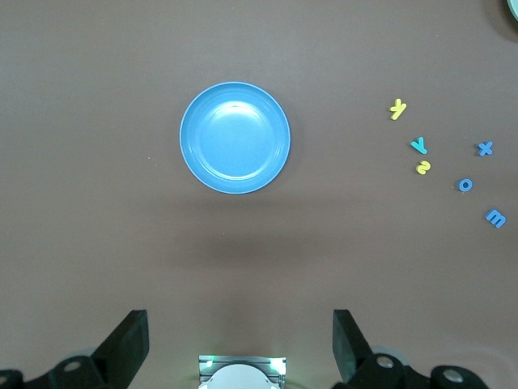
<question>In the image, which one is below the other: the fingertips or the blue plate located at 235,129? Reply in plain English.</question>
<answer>The fingertips appear below the blue plate located at 235,129 in the image.</answer>
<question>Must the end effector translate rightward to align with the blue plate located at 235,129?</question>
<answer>no</answer>
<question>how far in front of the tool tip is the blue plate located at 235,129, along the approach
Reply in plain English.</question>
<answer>Roughly 42.2 centimetres.</answer>
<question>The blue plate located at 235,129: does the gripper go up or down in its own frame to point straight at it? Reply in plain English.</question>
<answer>It's up in the gripper's frame.</answer>
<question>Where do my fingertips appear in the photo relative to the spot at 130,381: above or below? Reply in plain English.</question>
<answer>In the photo, the fingertips are above the spot at 130,381.</answer>
